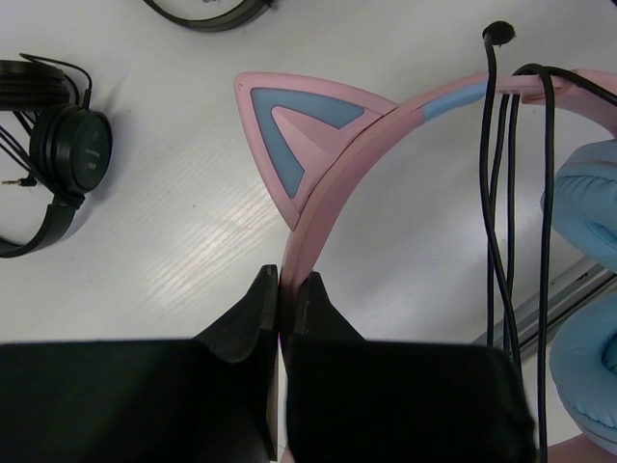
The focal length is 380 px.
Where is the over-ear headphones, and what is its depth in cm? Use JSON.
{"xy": [318, 134], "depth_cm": 12.3}
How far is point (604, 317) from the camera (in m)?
0.167
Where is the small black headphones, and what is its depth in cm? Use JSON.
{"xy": [67, 159], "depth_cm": 27.1}
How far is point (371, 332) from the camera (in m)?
0.353
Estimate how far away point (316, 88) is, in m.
0.121
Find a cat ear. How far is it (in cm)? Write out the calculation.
Location: (301, 121)
Opposite edges: (237, 76), (336, 160)
Size in the image = sqrt((336 - 237)**2 + (160 - 76)**2) = 130 px
Physical size ~ 4.1 cm
Distance = focal length * physical size / size in the image = 380 * 4.1 / 130 = 12.0 cm
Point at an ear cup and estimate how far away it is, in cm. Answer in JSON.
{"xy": [585, 182], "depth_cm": 14.2}
